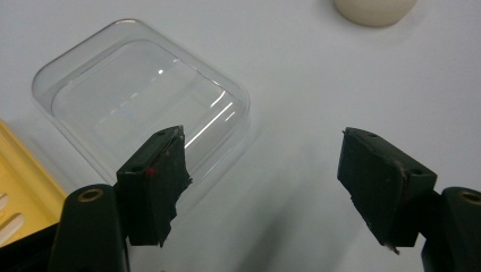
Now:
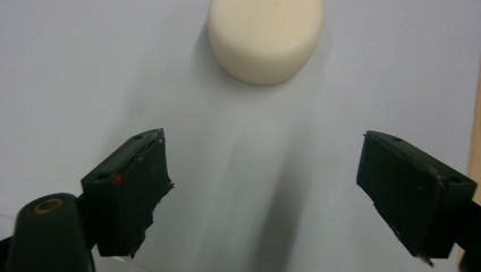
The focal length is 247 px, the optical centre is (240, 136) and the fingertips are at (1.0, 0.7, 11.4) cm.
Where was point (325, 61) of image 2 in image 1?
[417, 25]
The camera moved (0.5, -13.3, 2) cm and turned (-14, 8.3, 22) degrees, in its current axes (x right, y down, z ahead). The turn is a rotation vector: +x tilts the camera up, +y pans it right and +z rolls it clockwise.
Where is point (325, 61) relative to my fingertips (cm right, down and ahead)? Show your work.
Same point in image 1: (417, 25)
Lens distortion: small
Without the rotation = (417, 25) rotated by (14, -8.3, -22) degrees = (325, -105)
Shift in y = -105 − 61 = -166 px
Pixels from centre = -105 − 136 = -241 px
Depth = (focal length × move down − pixels from centre × move ahead) / shift = (247 × (-13.3) − (-241) × 2) / (-166) = (-3285.1 − (-482)) / (-166) = -2803.1 / (-166) = 16.9 cm
Right of the camera = (x − centre x) × depth / focal length = (325 − 240) × 16.9 / 247 = 5.8 cm
Down from the camera = (y − centre y) × depth / focal length = (61 − 136) × 16.9 / 247 = -5.1 cm
Offset = (right, down, depth) − fingertips = (5.8, -5.1, 16.9) − (1.0, 0.7, 11.4) = (4.8, -5.8, 5.5) cm
Is that point where the fingertips would close? no
